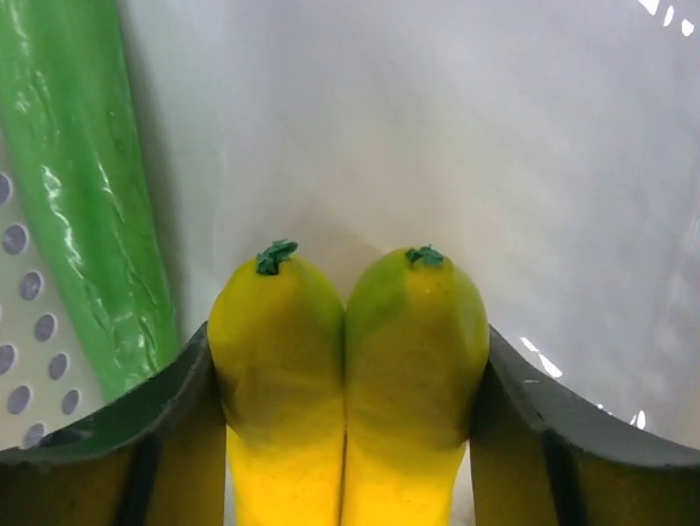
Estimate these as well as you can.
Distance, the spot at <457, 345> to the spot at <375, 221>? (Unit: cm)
5.5 cm

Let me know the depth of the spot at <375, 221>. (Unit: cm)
14.4 cm

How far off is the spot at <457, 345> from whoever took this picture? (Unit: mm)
99 mm

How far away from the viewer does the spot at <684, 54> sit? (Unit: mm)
111 mm

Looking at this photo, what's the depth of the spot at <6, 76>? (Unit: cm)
11.9 cm

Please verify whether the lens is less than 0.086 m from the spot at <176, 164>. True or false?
false

